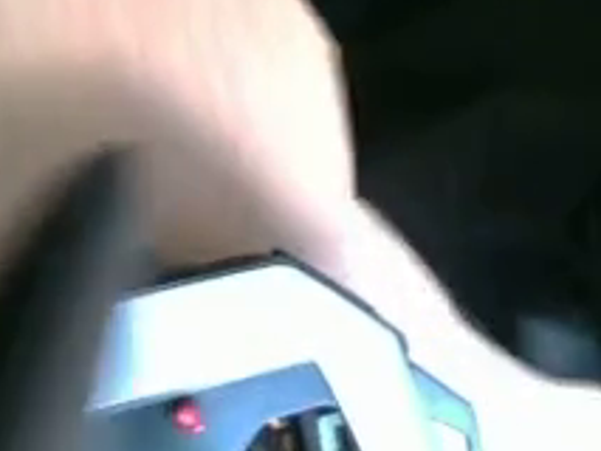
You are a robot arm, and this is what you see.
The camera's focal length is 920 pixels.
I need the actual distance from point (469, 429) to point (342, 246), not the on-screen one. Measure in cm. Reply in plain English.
Between point (469, 429) and point (342, 246), the distance is 28.9 cm.
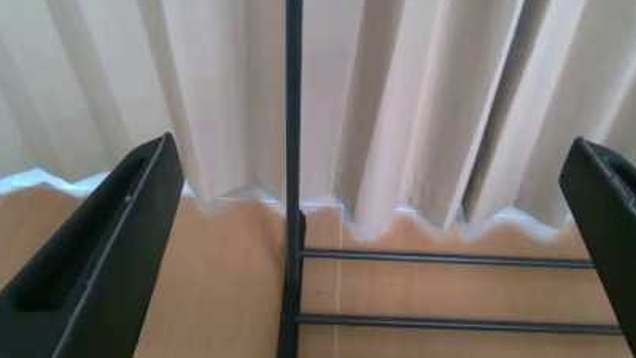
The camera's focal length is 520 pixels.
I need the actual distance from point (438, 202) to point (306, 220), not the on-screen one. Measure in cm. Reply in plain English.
Between point (438, 202) and point (306, 220), the distance is 31.5 cm.
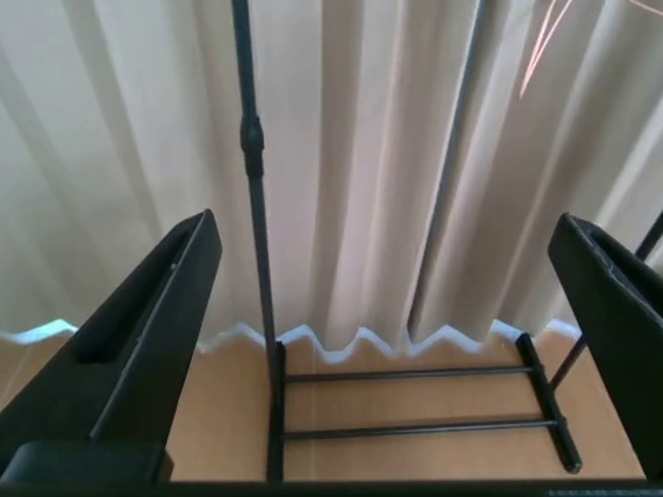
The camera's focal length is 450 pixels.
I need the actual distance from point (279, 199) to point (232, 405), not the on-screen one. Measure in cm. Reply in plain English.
Between point (279, 199) and point (232, 405), the distance is 61.0 cm.
